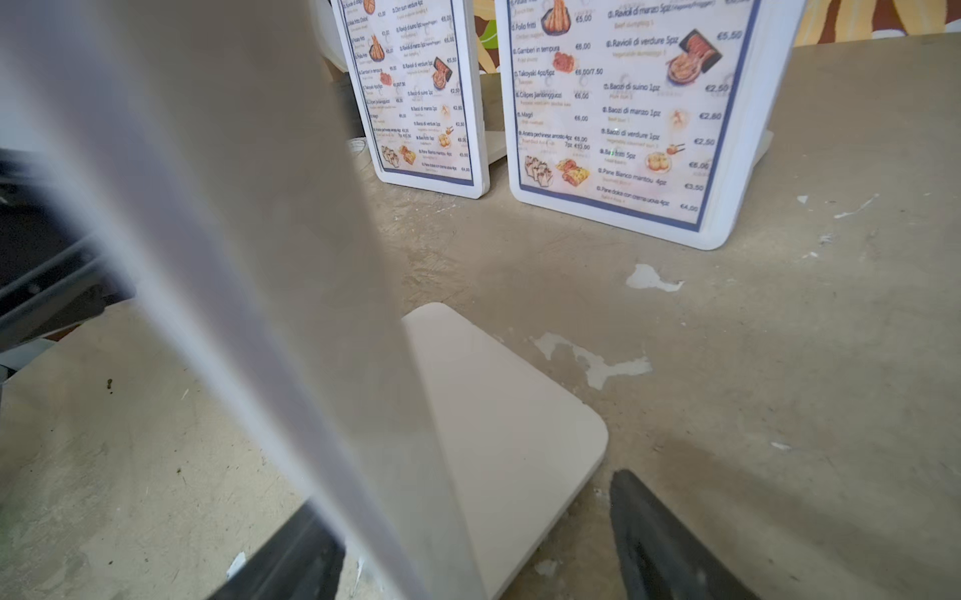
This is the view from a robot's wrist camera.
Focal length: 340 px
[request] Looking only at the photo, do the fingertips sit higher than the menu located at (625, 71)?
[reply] no
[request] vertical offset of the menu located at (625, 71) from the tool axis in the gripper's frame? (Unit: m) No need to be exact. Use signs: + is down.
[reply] -0.11
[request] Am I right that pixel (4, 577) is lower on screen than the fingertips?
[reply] yes
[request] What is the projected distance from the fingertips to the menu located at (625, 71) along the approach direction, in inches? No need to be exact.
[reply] 6
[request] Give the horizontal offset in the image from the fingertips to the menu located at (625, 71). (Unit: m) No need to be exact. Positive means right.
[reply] +0.08
